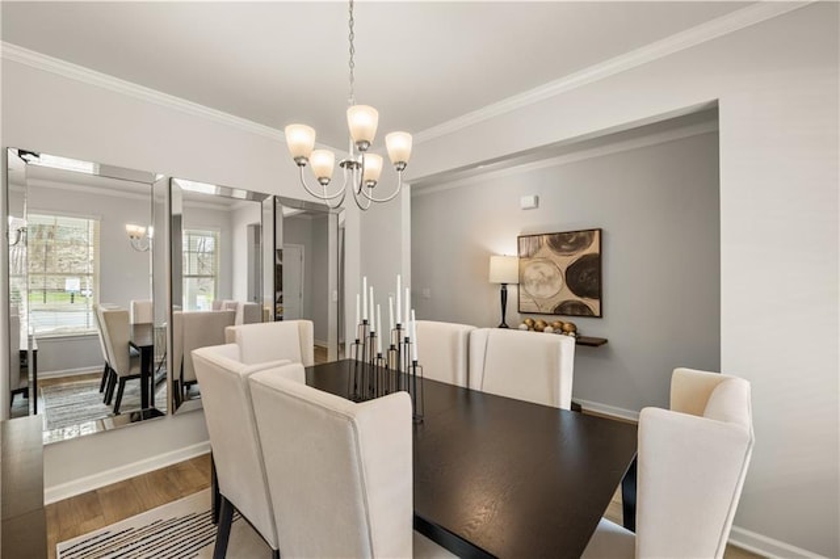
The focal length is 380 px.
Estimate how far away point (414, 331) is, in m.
1.531
